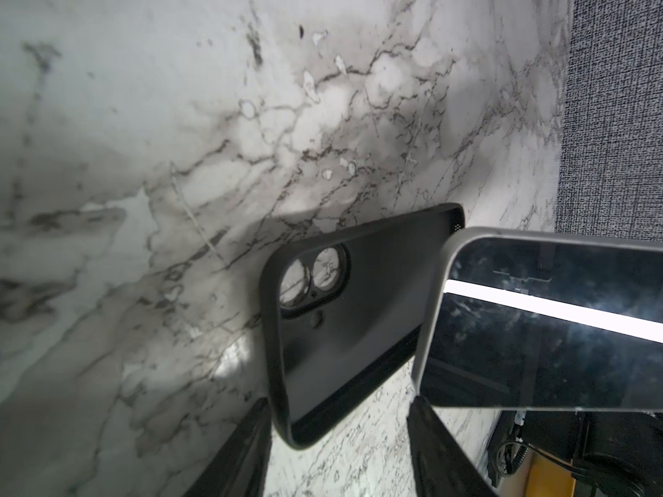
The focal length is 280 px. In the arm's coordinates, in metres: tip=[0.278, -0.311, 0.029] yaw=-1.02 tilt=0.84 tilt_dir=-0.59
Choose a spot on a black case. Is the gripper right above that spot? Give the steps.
Black case: at (339, 342)
Going straight down, the gripper lands at: (299, 390)
Offset right in the picture ≈ 0.022 m
Offset up in the picture ≈ 0.011 m
Picture right, in the arm's axes = (cos(yaw), sin(yaw)) = (cos(-1.02), sin(-1.02)) = (0.523, -0.852)
Picture up, in the arm's axes = (-sin(yaw), cos(yaw)) = (0.852, 0.523)
Move = offset right × picture right + offset up × picture up = 0.022 × (0.523, -0.852) + 0.011 × (0.852, 0.523) = (0.021, -0.013) m
New position = tip + move = (0.278, -0.311) + (0.021, -0.013) = (0.299, -0.324) m
Length of the move = √(0.021² + (-0.013)²) = 0.025 m
Lined up (within 0.02 m)? 0.025 ≥ 0.02, so no
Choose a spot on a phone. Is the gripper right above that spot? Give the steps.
Phone: at (566, 322)
Going straight down, the gripper lands at: (299, 390)
Offset right in the picture ≈ 0.066 m
Offset up in the picture ≈ 0.026 m
Picture right, in the arm's axes = (cos(yaw), sin(yaw)) = (cos(-1.02), sin(-1.02)) = (0.523, -0.852)
Picture up, in the arm's axes = (-sin(yaw), cos(yaw)) = (0.852, 0.523)
Move = offset right × picture right + offset up × picture up = 0.066 × (0.523, -0.852) + 0.026 × (0.852, 0.523) = (0.057, -0.043) m
New position = tip + move = (0.278, -0.311) + (0.057, -0.043) = (0.335, -0.354) m
Length of the move = √(0.057² + (-0.043)²) = 0.071 m
Lined up (within 0.02 m)? 0.071 ≥ 0.02, so no
